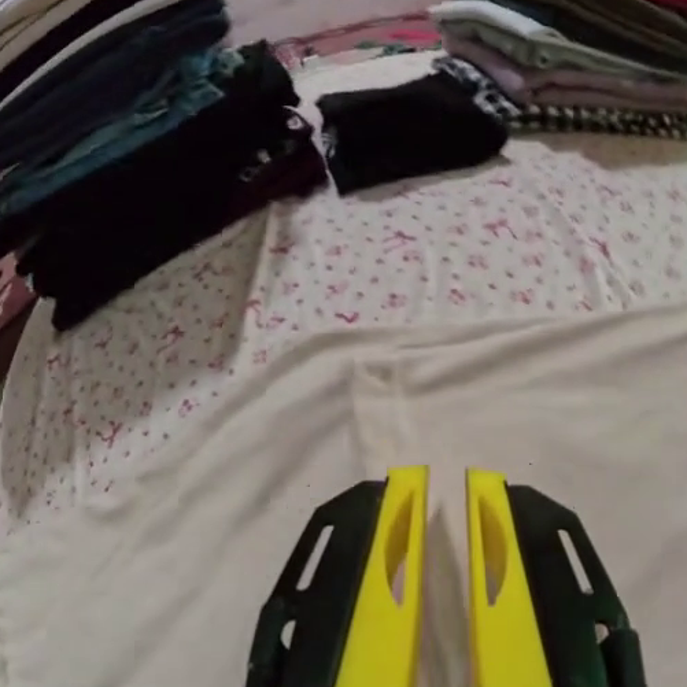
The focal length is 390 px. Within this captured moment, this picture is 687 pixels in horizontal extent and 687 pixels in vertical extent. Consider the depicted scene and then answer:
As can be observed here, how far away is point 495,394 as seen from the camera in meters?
0.256

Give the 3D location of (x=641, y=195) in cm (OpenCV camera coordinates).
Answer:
(33.0, -21.0, 37.5)

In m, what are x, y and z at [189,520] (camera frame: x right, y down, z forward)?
(-0.124, 0.123, 0.270)

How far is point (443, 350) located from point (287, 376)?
127 millimetres

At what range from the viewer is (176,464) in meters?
0.303

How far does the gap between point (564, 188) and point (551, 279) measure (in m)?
0.168

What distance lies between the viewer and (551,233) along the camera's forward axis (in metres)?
0.355

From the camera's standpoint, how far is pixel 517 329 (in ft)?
0.930

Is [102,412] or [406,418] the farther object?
[102,412]

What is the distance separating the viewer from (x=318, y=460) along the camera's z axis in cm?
26.8

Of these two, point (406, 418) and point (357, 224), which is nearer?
point (406, 418)

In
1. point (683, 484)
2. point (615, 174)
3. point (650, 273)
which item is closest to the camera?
point (683, 484)

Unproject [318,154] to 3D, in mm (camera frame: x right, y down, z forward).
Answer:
(-42, -248, 503)

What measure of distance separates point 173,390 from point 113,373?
0.114 metres

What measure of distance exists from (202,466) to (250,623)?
12.8 centimetres

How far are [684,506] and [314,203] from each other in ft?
1.597

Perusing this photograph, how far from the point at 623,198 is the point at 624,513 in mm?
379

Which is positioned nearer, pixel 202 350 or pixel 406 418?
pixel 406 418

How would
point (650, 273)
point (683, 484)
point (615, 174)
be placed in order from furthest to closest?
point (615, 174), point (650, 273), point (683, 484)

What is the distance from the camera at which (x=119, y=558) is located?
257 millimetres

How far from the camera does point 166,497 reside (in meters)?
0.281

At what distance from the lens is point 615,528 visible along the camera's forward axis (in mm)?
170

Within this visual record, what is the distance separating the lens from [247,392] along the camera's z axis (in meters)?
0.328
